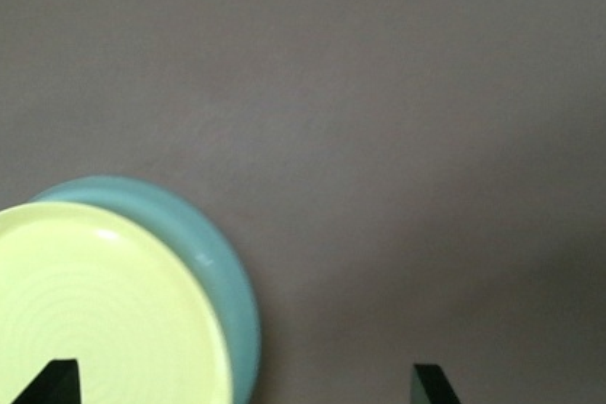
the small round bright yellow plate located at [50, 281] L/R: Left.
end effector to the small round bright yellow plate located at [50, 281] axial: 13.9 centimeters.
